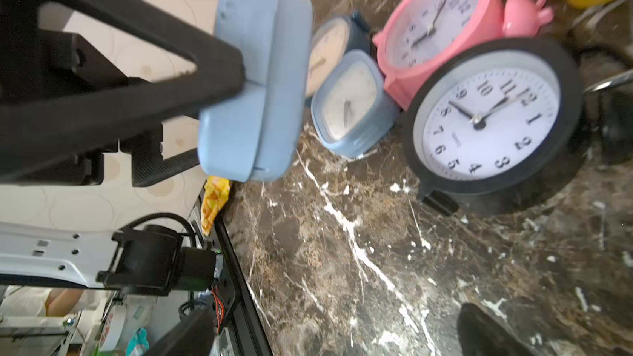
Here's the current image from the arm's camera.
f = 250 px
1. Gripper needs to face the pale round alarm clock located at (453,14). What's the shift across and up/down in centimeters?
Approximately 10.1 centimeters to the right and 10.5 centimeters up.
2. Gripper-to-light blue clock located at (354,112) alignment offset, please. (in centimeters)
1.9 centimeters to the right and 2.3 centimeters up in the tool frame.
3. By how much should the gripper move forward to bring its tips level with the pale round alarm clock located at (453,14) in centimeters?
Around 19.5 centimeters to go.
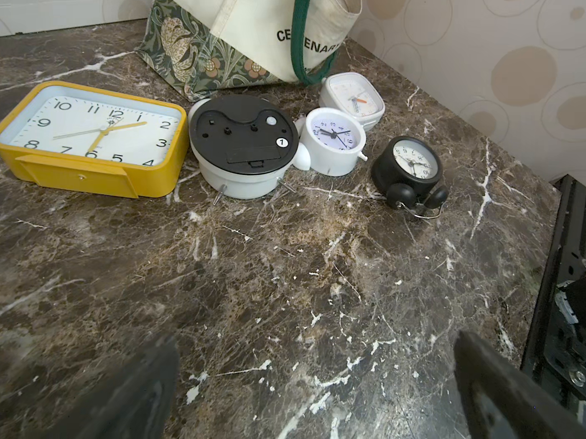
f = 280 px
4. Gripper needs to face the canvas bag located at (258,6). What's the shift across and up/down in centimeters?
Approximately 7.3 centimeters to the left and 11.9 centimeters up.
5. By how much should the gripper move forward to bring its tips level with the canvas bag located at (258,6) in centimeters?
Around 34.5 centimeters to go.
